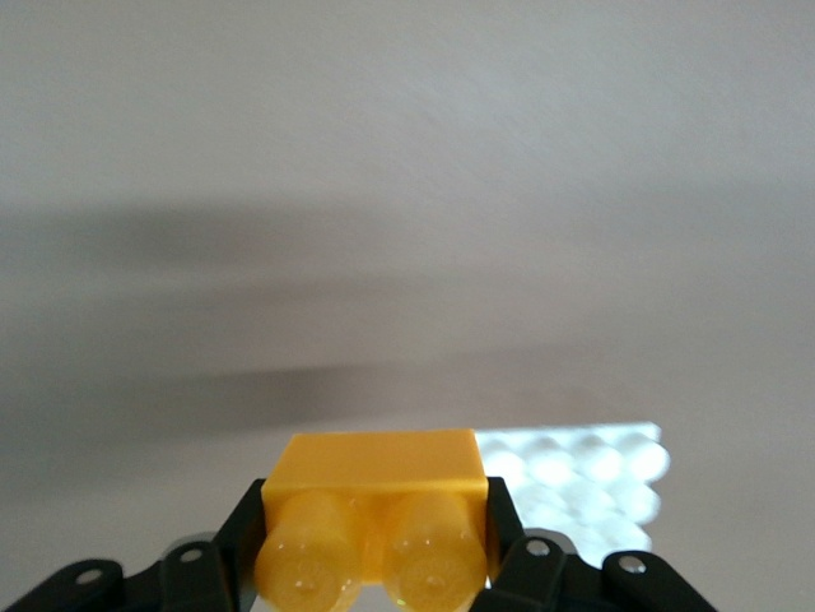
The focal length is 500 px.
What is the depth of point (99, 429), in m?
0.26
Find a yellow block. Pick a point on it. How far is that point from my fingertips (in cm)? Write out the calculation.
Where the fingertips would meet: pixel (380, 498), depth ≈ 16.4 cm
Yellow block: pixel (375, 506), depth ≈ 13.6 cm
Forward = object depth - fingertip depth = 13.6 - 16.4 = -2.8 cm
Right of the fingertips ≈ 0.0 cm
Down from the fingertips ≈ -0.8 cm
Straight-line distance = √(forward² + right² + down²) = √((-2.8)² + 0.0² + (-0.8)²) = 2.9 cm
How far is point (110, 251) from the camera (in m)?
0.24
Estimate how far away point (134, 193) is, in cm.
23.6
